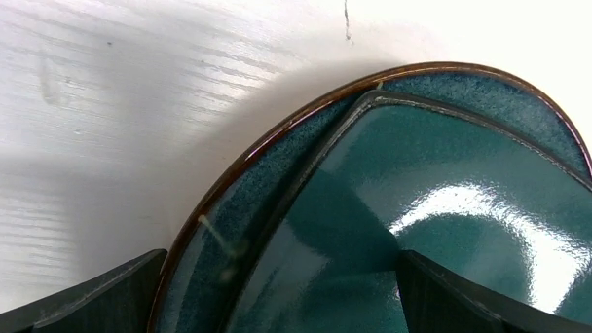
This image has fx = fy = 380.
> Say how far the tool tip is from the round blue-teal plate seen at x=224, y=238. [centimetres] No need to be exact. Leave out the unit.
4
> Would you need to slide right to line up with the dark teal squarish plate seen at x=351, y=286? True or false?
True.
